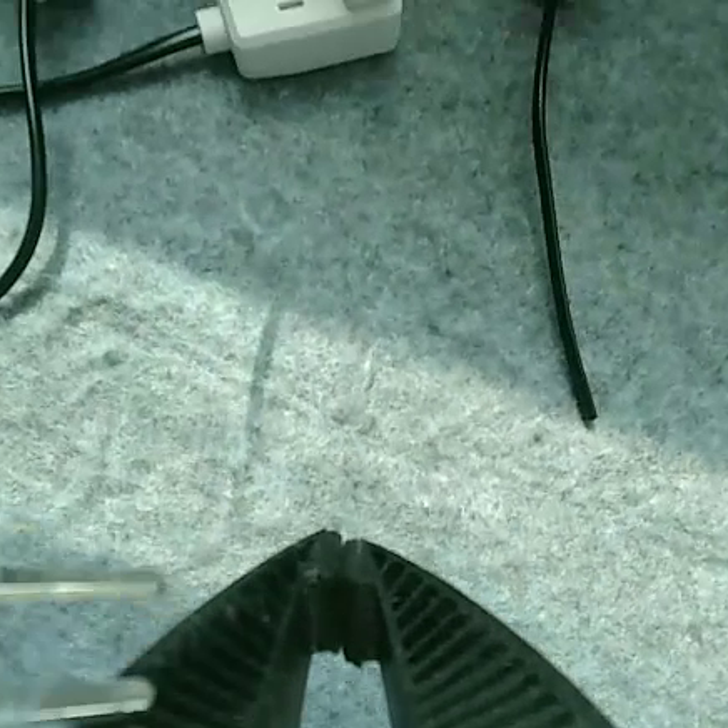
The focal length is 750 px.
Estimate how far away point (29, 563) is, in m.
0.193
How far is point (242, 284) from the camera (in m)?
0.212
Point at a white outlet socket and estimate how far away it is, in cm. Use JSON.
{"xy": [298, 29], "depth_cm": 20.6}
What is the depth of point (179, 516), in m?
0.200
